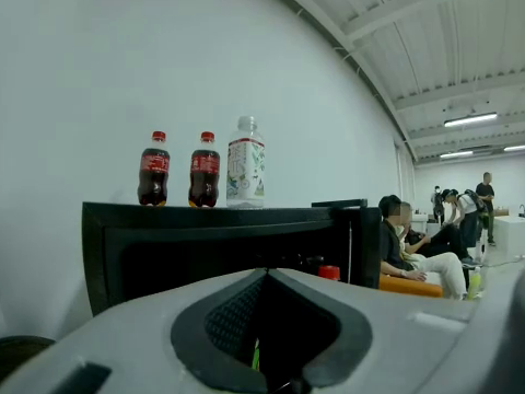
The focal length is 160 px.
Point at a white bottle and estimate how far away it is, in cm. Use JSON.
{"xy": [245, 158], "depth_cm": 28.4}
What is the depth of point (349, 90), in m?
1.48
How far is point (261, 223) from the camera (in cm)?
18.9
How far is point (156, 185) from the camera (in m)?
0.29
